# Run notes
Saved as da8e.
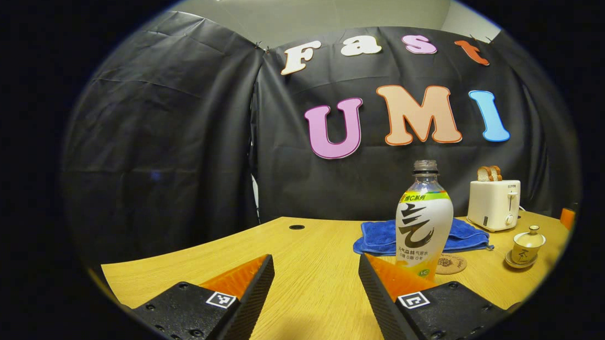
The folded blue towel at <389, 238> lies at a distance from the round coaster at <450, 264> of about 17.5 cm.
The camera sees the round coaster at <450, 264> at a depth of 19.4 cm.
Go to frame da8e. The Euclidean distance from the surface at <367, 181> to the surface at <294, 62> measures 98.4 cm.
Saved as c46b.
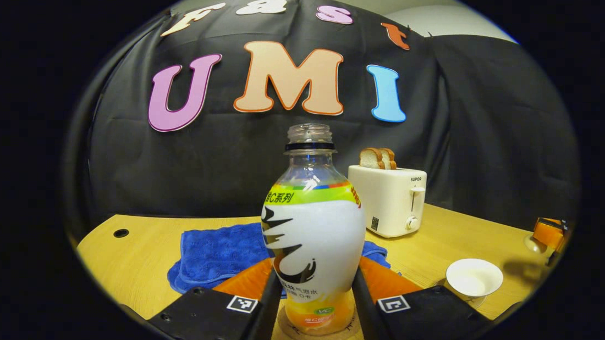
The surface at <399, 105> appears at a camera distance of 65.0 cm.
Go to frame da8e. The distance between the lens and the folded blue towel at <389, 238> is 35.5 cm.
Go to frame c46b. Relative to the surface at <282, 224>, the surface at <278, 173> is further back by 49.5 cm.
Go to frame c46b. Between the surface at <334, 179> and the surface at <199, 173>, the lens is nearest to the surface at <334, 179>.
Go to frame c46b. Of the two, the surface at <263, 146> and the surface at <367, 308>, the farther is the surface at <263, 146>.
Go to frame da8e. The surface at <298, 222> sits 68.2 cm from the camera.
